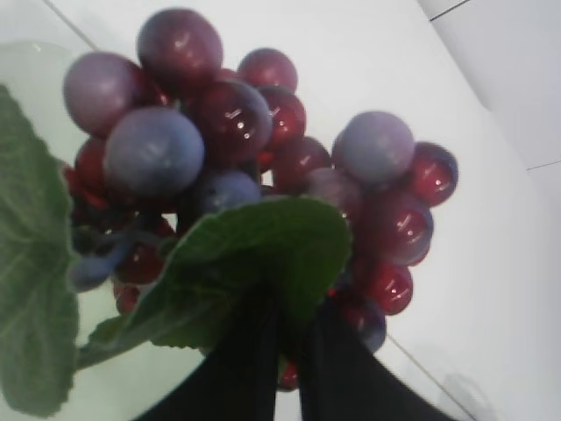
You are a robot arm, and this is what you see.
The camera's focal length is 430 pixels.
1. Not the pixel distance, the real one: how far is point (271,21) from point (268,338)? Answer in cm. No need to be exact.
Roughly 45 cm
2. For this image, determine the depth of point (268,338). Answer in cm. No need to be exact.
Roughly 9 cm
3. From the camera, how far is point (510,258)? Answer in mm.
Roughly 808 mm
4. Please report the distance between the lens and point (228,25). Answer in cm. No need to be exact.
Roughly 43 cm
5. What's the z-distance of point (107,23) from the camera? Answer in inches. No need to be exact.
Roughly 13 in
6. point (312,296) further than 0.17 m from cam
No
